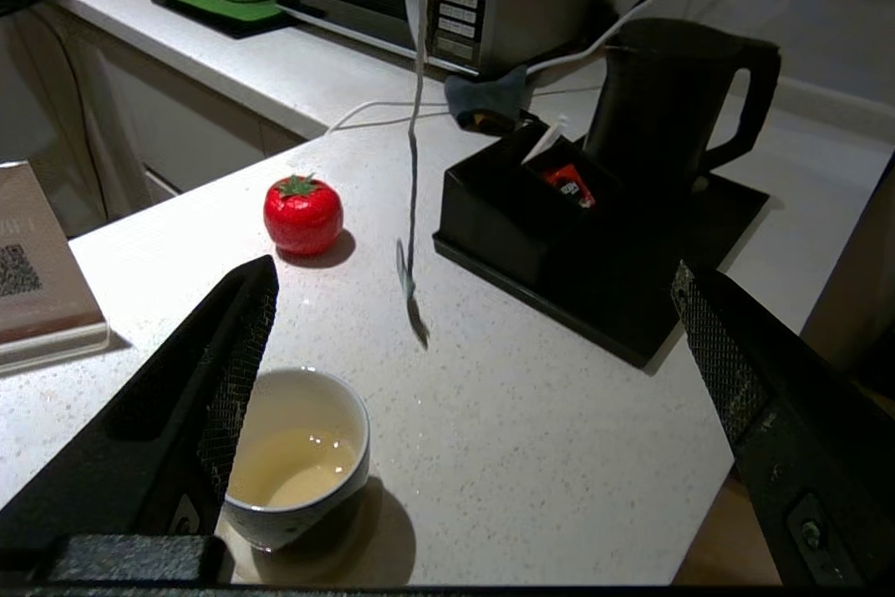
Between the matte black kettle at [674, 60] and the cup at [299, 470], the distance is 0.48 m.
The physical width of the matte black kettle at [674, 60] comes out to 0.18 m.
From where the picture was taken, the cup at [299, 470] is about 0.35 m away.
